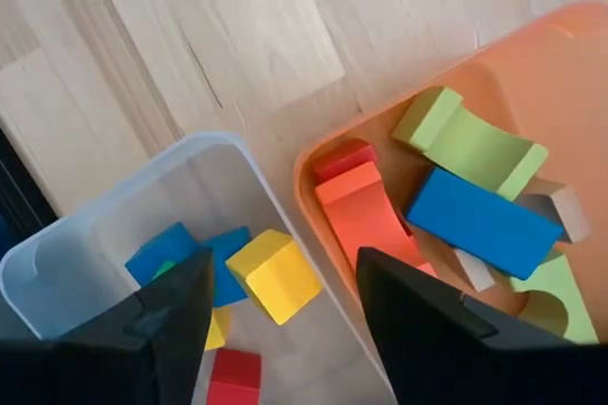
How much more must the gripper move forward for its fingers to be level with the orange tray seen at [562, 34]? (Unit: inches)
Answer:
4.2
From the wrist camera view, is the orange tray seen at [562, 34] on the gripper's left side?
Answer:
no
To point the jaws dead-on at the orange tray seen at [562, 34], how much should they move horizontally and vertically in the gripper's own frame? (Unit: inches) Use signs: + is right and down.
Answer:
(5.7, -2.8)
